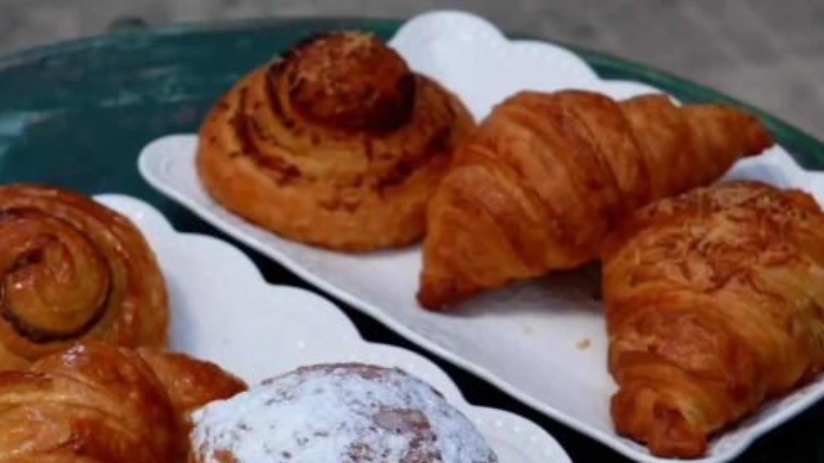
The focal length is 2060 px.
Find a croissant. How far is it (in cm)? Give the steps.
Position in the image: (567, 184)
Edges: (424, 245), (736, 109)
Apparent span = √((736 - 424)² + (245 - 109)²) = 340 px
Actual span ≈ 12.5 cm
Distance = focal length × actual span / apparent span = 2060 × 12.5 / 340 = 75.7 cm
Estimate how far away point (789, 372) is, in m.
0.70
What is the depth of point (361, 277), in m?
0.79
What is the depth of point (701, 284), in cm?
70.8
